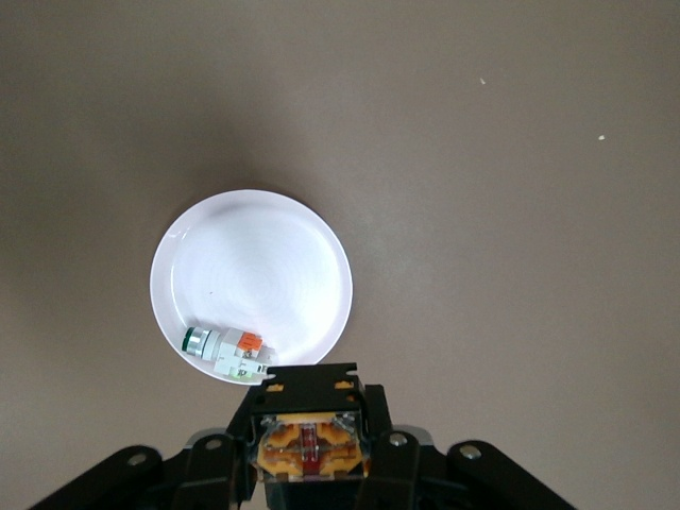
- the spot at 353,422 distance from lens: 12.9 centimeters
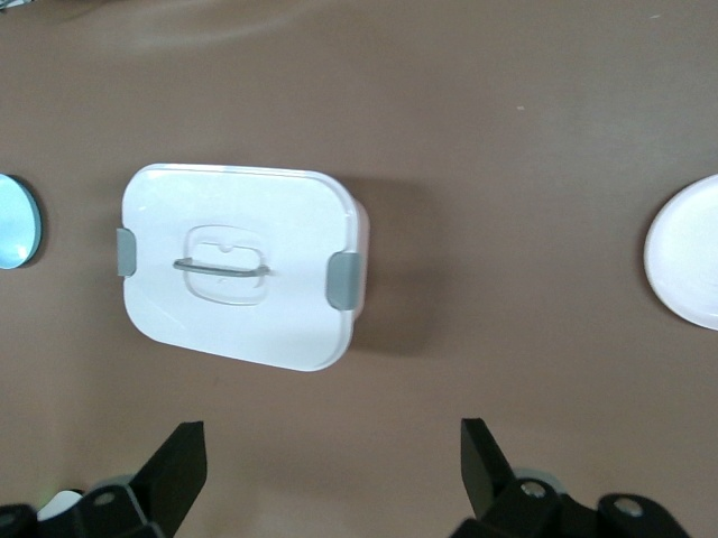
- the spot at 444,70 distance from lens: 57.3 centimeters
